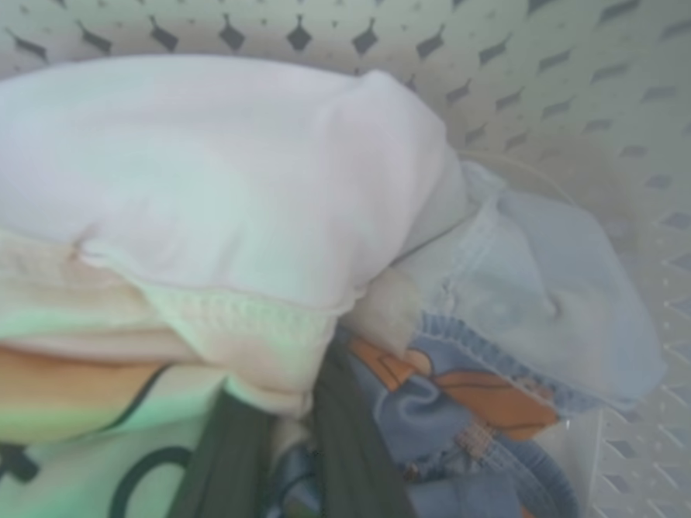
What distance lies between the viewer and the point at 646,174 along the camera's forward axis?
0.430 feet

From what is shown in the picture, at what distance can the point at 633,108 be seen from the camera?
4.66 inches

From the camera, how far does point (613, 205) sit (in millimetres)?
138

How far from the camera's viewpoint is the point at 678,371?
0.143 meters

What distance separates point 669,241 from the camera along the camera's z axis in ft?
0.450

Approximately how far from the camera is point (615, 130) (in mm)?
125

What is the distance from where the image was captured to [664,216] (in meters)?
0.135
